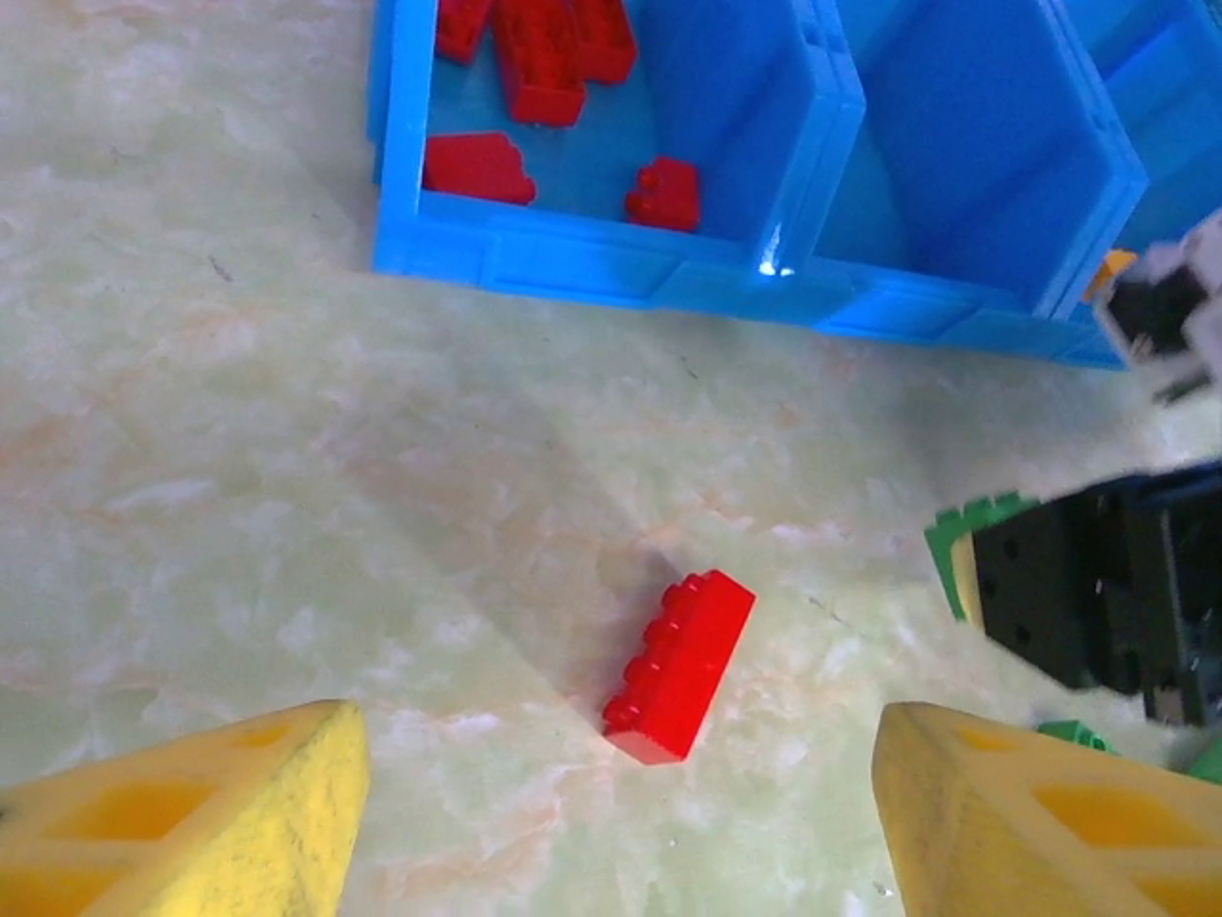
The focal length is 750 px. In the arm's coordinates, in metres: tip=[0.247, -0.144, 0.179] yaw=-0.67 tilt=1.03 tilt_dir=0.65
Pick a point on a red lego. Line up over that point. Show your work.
Red lego: at (655, 717)
Spot straight below the gripper: (423, 774)
Offset right in the image ≈ 0.067 m
Offset up in the image ≈ 0.017 m
Image right, in the arm's axes = (cos(yaw), sin(yaw)) = (cos(-0.67), sin(-0.67)) = (0.784, -0.621)
Image up, in the arm's axes = (-sin(yaw), cos(yaw)) = (0.621, 0.784)
Move = offset right · image right + offset up · image up = 0.067 · (0.784, -0.621) + 0.017 · (0.621, 0.784) = (0.063, -0.028) m
Goal = tip + move = (0.247, -0.144) + (0.063, -0.028) = (0.310, -0.172) m
Distance to move = √(0.063² + (-0.028)²) = 0.069 m
Lined up before the move (within 0.02 m)? 0.069 ≥ 0.02, so no
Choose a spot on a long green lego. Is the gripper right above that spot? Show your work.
Long green lego: at (957, 516)
Spot straight below the gripper: (423, 774)
Offset right in the image ≈ 0.188 m
Offset up in the image ≈ 0.097 m
Image right, in the arm's axes = (cos(yaw), sin(yaw)) = (cos(-0.67), sin(-0.67)) = (0.784, -0.621)
Image up, in the arm's axes = (-sin(yaw), cos(yaw)) = (0.621, 0.784)
Move = offset right · image right + offset up · image up = 0.188 · (0.784, -0.621) + 0.097 · (0.621, 0.784) = (0.208, -0.041) m
Goal = tip + move = (0.247, -0.144) + (0.208, -0.041) = (0.455, -0.185) m
Distance to move = √(0.208² + (-0.041)²) = 0.212 m
Lined up (within 0.02 m)? 0.212 ≥ 0.02, so no
